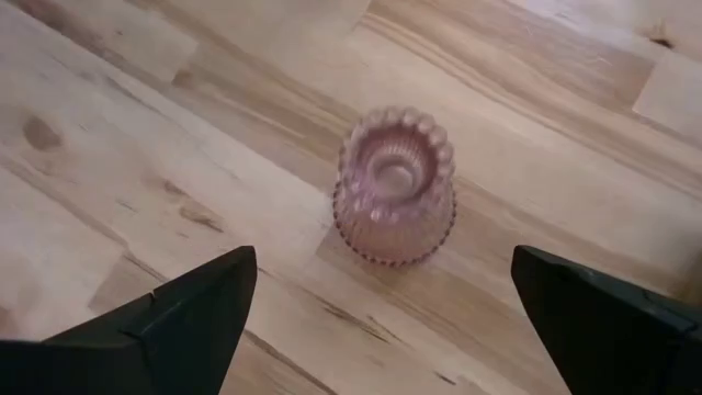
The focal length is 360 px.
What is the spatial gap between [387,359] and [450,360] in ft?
0.110

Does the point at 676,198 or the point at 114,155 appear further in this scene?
the point at 114,155

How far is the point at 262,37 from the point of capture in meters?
0.235

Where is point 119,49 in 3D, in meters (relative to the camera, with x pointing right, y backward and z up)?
(-0.166, -0.245, 0.103)

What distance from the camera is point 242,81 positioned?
231 millimetres

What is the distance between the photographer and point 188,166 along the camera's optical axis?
0.224m

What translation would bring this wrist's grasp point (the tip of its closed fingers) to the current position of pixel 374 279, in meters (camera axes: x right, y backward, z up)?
(0.000, -0.091, -0.028)

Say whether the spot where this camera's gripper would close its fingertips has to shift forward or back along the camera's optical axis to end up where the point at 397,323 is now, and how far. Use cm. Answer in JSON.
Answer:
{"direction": "forward", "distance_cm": 8.6}

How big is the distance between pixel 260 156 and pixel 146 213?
0.081 meters

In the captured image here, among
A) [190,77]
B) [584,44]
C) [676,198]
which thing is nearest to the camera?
[676,198]

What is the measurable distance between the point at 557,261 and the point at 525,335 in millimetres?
119

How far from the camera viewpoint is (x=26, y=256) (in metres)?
0.225

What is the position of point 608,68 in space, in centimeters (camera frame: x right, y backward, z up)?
(14.9, -20.8, 7.6)

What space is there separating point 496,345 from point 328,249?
104mm

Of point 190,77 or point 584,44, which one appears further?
point 190,77

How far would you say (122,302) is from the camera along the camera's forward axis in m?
0.213

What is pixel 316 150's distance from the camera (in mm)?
217

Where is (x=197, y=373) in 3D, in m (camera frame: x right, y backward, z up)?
(-0.033, -0.074, -0.037)

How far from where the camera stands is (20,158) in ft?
0.779

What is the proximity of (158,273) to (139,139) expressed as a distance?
0.088 m

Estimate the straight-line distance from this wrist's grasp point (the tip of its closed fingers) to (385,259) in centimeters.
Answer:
9.4

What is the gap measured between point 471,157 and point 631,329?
0.489 ft

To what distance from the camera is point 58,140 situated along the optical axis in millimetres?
237

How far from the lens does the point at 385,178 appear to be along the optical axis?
0.437 ft

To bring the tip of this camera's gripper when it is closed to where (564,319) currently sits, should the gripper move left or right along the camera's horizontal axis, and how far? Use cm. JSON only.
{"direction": "right", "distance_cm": 3.9}

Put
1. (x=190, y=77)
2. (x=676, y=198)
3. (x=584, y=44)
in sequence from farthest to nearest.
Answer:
(x=190, y=77) > (x=584, y=44) > (x=676, y=198)

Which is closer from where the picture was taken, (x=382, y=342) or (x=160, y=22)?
(x=382, y=342)
